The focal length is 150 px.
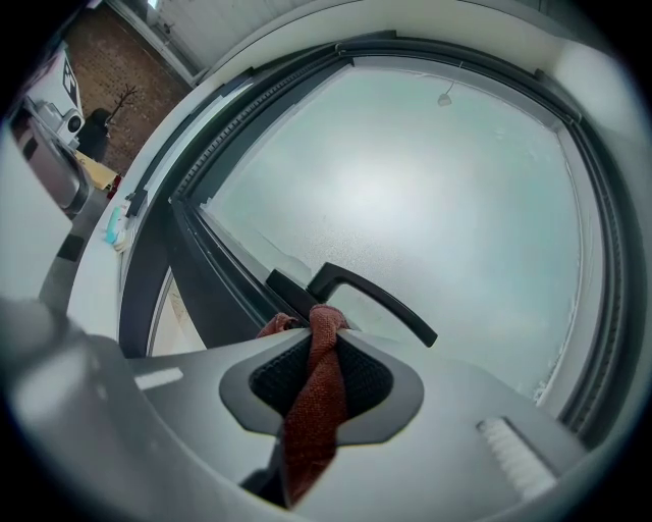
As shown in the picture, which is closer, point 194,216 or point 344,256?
point 344,256

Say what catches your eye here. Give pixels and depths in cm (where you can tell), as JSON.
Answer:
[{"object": "cloth", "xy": [312, 408]}, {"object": "black lever handle", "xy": [374, 294], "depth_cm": 13.1}]

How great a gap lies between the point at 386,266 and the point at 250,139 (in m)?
0.447

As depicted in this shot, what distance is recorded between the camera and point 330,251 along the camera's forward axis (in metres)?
0.197

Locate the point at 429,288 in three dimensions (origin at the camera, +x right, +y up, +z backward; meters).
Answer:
(0.117, -0.036, -0.151)

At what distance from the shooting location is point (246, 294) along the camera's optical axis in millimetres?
143

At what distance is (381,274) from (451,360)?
0.130 meters

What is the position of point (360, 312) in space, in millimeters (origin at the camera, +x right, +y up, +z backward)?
(40, -64, -166)

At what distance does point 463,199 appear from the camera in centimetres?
16.0

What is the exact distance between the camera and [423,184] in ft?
0.599

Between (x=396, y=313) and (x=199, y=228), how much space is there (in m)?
0.294

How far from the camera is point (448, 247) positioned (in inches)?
6.08

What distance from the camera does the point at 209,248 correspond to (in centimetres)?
18.0

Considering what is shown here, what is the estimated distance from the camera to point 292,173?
261 millimetres

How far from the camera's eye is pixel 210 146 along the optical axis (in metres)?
0.270

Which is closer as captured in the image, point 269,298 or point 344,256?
point 269,298

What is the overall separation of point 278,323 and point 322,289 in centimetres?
5.7
